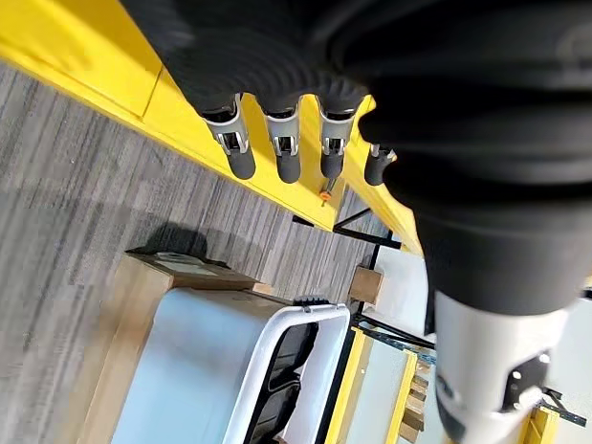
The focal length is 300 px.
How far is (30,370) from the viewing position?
1.672 feet

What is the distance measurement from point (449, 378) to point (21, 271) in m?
0.625

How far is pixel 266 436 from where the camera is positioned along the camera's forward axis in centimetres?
53.4

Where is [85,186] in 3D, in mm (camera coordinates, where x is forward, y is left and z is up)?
(532, 361, 60)

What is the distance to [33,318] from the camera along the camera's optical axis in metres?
0.504

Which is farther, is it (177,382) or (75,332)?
(75,332)

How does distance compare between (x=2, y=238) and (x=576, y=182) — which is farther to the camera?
(x=2, y=238)

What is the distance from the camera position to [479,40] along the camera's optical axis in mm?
44

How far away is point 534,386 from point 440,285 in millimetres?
31

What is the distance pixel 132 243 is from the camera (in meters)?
0.617

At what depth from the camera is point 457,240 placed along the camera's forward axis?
5.9 centimetres

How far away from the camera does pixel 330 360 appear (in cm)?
64.6

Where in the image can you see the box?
(199, 377)

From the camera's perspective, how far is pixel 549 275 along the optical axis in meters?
0.053

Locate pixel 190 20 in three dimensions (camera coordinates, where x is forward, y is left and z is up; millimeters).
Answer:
(70, 23, 44)

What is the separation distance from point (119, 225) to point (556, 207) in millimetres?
664

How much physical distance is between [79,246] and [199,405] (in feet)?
1.143

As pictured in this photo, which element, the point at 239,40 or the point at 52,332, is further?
the point at 52,332
